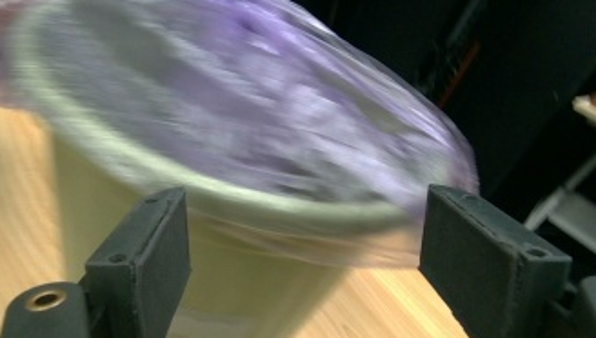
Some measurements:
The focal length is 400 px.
> Depth estimate for the point at <273, 255>, please.
About 146 mm.
> How much distance separates the camera from the point at <104, 151>?
About 121 mm.
> I want the one farther from the camera, the point at <547, 328> or the point at <518, 15>.
The point at <518, 15>.
> Depth of the point at <28, 155> from the viewer?
About 371 mm.
